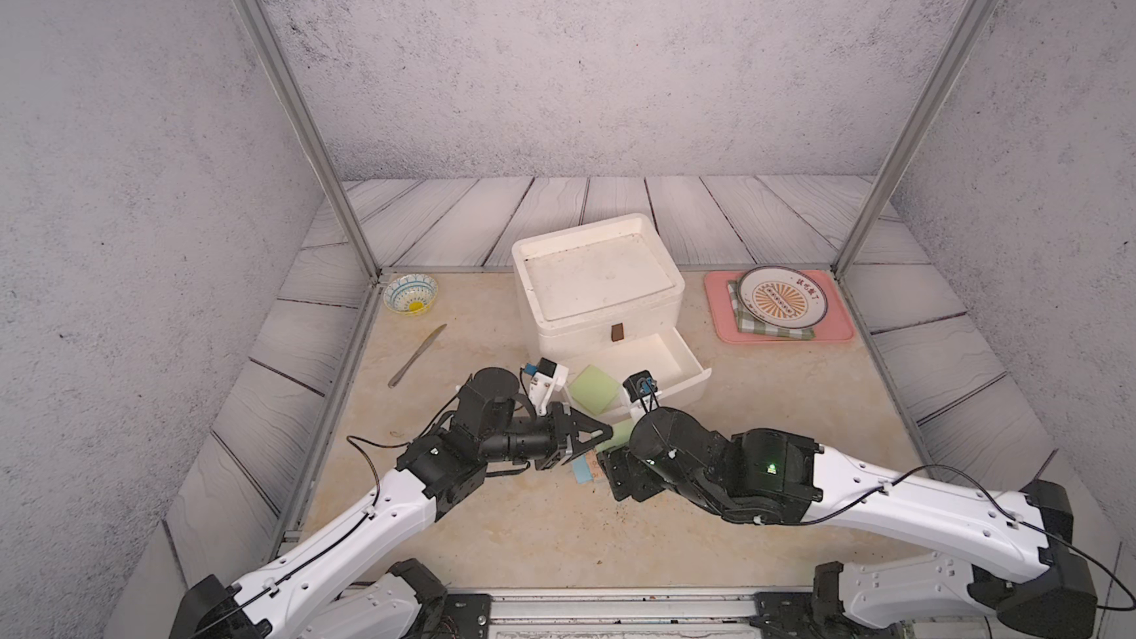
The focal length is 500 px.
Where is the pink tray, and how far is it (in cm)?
(836, 325), 111.2 cm
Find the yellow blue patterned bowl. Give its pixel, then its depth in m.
(409, 294), 1.170 m
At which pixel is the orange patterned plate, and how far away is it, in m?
(786, 297), 1.160 m
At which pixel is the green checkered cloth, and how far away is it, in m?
(746, 323), 1.104 m
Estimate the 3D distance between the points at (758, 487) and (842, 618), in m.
0.321
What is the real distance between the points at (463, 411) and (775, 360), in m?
0.738
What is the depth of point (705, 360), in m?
1.069
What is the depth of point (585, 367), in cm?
94.6
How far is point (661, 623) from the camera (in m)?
0.755
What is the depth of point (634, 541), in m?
0.826
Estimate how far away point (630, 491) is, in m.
0.603
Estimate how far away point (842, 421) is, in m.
0.972
